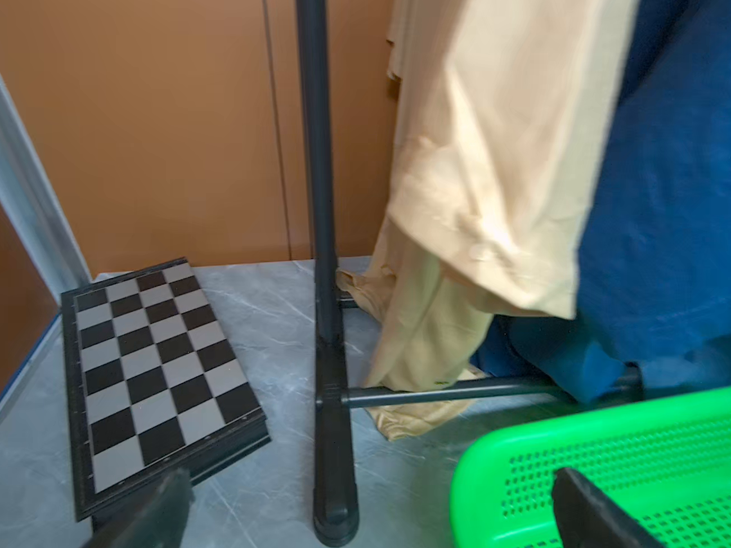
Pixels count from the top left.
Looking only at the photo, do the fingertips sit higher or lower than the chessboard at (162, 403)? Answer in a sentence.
The fingertips are lower in the photo.
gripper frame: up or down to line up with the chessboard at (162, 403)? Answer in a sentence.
In the gripper's frame, the vertical direction toward the chessboard at (162, 403) is down.
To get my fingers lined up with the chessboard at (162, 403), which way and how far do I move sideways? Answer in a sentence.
The lateral offset of the chessboard from the gripper fingertips is 0.212 meters to the left.
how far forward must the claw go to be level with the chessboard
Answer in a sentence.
In the gripper's forward direction, the gap from the tips to the chessboard measures 0.223 meters.
